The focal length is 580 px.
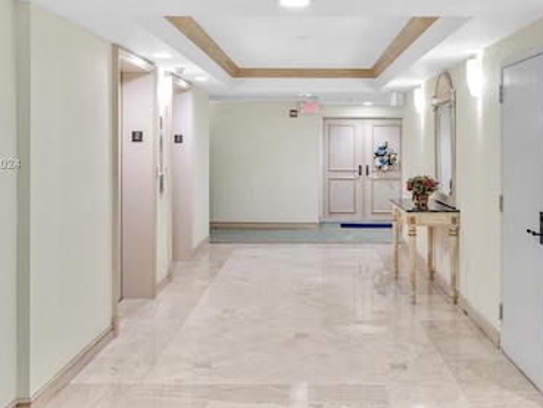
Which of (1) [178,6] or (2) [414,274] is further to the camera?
(2) [414,274]

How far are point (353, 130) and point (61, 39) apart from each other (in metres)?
8.69

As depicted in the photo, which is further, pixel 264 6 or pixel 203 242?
pixel 203 242

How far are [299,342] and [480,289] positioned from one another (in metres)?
1.66

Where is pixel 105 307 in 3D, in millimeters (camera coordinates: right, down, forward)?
(-1295, 798, 4703)

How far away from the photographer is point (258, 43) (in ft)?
20.0

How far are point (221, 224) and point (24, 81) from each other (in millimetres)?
8063

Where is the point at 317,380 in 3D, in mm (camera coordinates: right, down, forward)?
(305, 1153, 3895)

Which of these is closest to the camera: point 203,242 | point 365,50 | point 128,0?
point 128,0

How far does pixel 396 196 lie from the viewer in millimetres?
11768

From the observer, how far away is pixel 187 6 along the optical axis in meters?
3.23

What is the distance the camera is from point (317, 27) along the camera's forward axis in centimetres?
519

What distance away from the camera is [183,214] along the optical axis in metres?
7.81

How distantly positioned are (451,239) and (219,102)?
6557 millimetres

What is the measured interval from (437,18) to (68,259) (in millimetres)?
3002

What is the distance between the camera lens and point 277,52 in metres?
6.68

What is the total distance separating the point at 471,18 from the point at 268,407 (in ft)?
8.69

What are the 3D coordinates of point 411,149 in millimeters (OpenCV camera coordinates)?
(2026, -791, 8272)

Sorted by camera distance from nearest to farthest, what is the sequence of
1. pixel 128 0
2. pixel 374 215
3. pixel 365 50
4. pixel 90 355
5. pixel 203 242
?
pixel 128 0
pixel 90 355
pixel 365 50
pixel 203 242
pixel 374 215

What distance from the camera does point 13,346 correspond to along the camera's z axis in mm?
3369

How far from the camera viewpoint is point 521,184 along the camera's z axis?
12.7 feet

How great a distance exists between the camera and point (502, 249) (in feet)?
14.2

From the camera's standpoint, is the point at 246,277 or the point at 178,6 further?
the point at 246,277
